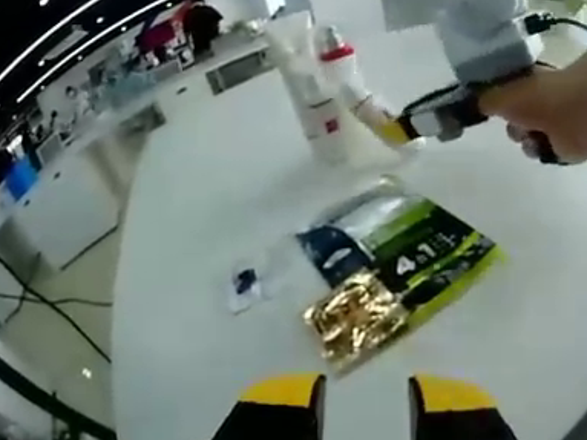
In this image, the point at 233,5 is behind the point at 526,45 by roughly 419.9 cm.
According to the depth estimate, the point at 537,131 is 19.1 cm from the camera.
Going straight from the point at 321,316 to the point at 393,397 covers 8.0 cm.
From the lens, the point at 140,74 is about 351.2 cm away.
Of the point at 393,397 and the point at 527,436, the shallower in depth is the point at 527,436.
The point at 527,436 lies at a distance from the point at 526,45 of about 24.5 cm.
